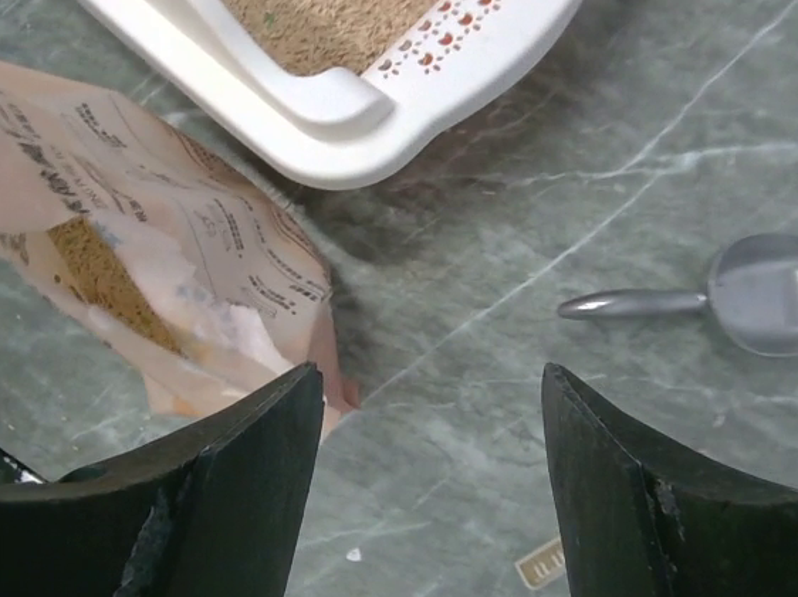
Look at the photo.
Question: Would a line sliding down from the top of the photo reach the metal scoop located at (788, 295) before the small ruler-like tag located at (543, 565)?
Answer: Yes

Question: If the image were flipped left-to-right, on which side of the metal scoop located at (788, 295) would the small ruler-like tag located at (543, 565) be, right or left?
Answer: Right

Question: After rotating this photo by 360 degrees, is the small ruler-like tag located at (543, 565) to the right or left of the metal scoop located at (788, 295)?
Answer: Left

